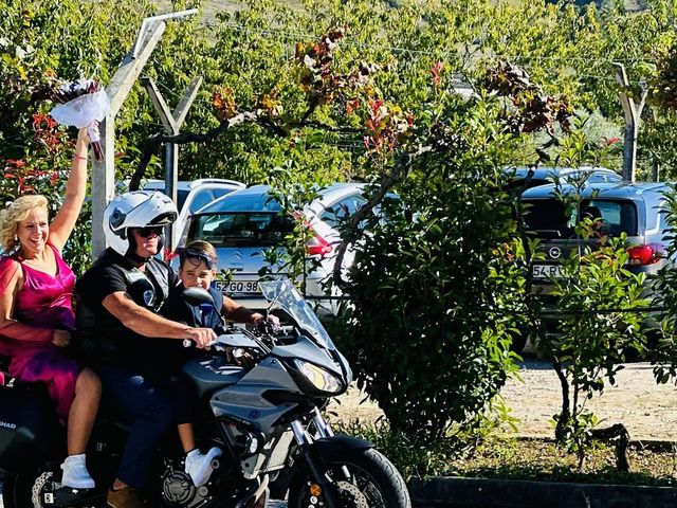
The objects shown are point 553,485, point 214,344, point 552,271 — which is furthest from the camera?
point 552,271

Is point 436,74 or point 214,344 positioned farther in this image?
point 436,74

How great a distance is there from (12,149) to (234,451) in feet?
36.3

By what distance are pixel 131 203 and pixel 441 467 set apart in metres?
4.06

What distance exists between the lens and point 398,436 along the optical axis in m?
16.7

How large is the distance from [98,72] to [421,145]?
41.3 ft

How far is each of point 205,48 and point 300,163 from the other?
51.7m

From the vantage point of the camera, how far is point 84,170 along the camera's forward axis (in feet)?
49.6

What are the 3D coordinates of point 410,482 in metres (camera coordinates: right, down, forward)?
(0.43, 1.36, 15.84)

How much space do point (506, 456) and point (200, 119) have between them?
144 feet

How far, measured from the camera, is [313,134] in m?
19.3

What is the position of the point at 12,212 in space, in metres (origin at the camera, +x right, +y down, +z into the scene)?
(-1.67, -0.21, 13.57)

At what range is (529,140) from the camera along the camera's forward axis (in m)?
18.3

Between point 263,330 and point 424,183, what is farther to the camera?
point 424,183

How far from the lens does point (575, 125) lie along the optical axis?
1653 cm

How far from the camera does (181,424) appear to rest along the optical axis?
12.5 m

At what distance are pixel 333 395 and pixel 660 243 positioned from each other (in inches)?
538

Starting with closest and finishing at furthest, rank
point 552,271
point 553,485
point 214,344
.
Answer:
point 214,344 → point 553,485 → point 552,271

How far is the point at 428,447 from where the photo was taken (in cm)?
1680

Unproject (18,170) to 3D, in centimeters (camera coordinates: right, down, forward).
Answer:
(-257, -67, 2128)

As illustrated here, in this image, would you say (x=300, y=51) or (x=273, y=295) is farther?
(x=300, y=51)

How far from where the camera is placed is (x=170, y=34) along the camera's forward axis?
2731 inches

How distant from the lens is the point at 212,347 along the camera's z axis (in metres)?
12.3
